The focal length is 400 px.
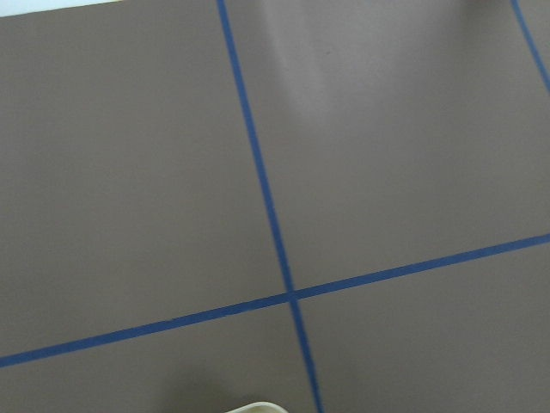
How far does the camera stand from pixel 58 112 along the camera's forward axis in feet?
1.57

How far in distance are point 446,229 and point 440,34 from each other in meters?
0.25

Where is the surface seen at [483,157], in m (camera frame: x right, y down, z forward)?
(0.247, -0.062, 0.475)

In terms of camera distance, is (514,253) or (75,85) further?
(75,85)

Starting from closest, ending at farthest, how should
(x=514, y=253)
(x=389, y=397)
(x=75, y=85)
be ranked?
(x=389, y=397) → (x=514, y=253) → (x=75, y=85)

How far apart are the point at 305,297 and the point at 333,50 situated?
307 millimetres

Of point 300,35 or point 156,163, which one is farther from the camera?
point 300,35

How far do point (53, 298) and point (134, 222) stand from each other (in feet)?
0.38

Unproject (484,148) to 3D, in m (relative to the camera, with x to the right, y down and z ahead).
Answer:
(0.250, -0.072, 0.478)

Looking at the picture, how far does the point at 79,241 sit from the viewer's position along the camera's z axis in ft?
1.46

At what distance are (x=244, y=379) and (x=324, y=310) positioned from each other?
109 mm

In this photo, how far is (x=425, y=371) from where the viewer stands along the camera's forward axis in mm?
419

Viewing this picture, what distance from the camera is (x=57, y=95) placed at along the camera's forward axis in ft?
1.59

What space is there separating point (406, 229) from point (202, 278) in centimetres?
23.5

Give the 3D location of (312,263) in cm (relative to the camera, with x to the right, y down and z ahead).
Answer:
(4.1, 6.1, 44.3)

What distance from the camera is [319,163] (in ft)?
1.54

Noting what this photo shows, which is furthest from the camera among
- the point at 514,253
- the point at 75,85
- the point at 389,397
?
the point at 75,85

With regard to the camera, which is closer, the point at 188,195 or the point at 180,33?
the point at 188,195

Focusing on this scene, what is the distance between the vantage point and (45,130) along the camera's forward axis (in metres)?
0.47

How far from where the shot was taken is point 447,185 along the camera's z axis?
0.47m

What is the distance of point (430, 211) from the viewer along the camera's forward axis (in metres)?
0.46

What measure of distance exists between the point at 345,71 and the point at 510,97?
207mm

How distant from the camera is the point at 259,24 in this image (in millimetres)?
511
